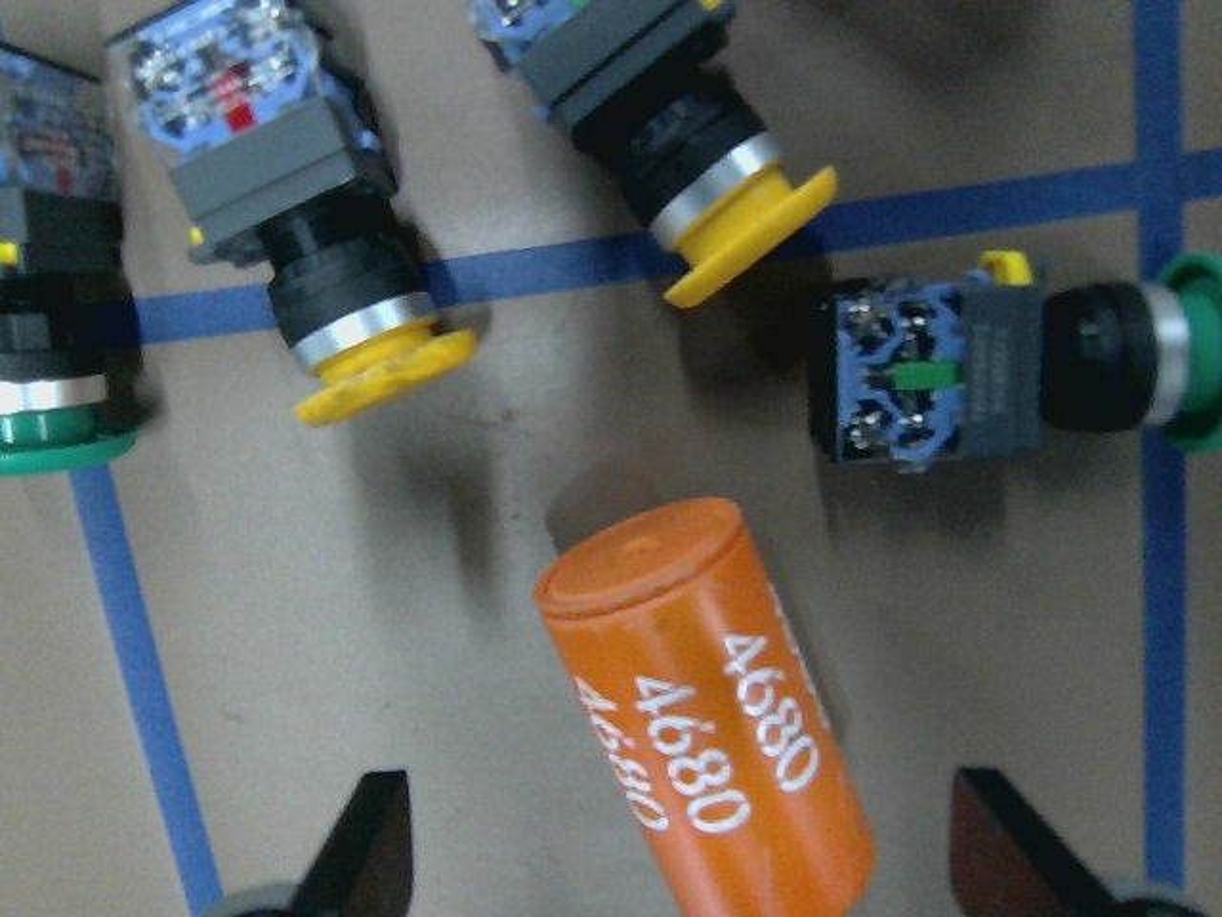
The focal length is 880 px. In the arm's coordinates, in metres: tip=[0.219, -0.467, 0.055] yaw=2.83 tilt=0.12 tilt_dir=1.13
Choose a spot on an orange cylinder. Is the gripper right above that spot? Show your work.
Orange cylinder: at (663, 616)
Where the gripper would land: (683, 768)
Offset right in the image ≈ -0.003 m
Offset up in the image ≈ 0.029 m
Image right, in the arm's axes = (cos(yaw), sin(yaw)) = (cos(2.83), sin(2.83)) = (-0.952, 0.307)
Image up, in the arm's axes = (-sin(yaw), cos(yaw)) = (-0.307, -0.952)
Move = offset right * image right + offset up * image up = -0.003 * (-0.952, 0.307) + 0.029 * (-0.307, -0.952) = (-0.006, -0.029) m
Target = tip + move = (0.219, -0.467) + (-0.006, -0.029) = (0.213, -0.496) m
Distance to move = sqrt((-0.006)^2 + (-0.029)^2) = 0.030 m
Lined up (within 0.02 m)? 0.030 >= 0.02, so no
